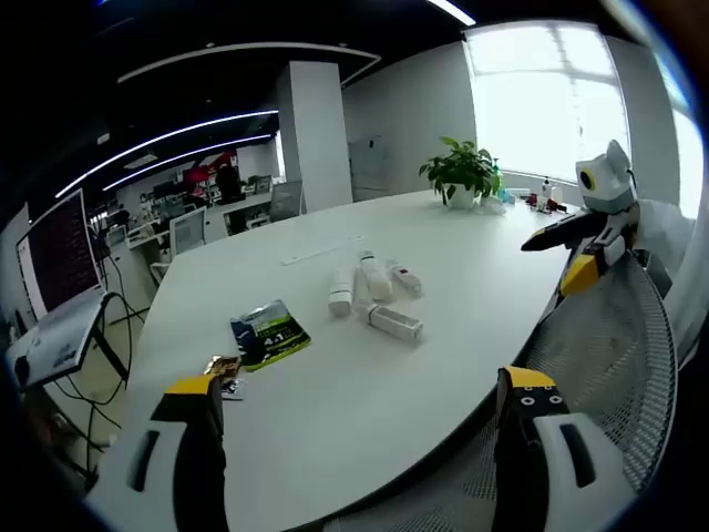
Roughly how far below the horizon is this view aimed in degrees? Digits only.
25

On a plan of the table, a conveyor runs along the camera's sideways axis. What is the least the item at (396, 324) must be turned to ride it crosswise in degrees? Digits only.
40

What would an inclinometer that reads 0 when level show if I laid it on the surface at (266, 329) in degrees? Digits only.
1

